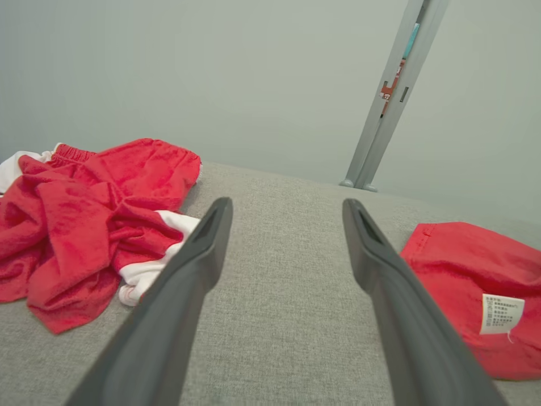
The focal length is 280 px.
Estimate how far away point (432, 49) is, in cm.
58.3
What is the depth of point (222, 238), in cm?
8.9
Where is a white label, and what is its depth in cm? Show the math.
Position in the image: (502, 307)
Endpoints: (483, 314), (521, 316)
Span in pixels = √((521 − 483)² + (316 − 314)²) = 38 px
Actual span ≈ 2.7 cm
Depth = focal length × actual span ÷ span in pixels = 280 × 2.7 ÷ 38 = 19.9 cm
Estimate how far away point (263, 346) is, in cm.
18.8
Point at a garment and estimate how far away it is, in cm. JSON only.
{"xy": [83, 226], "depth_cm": 20.0}
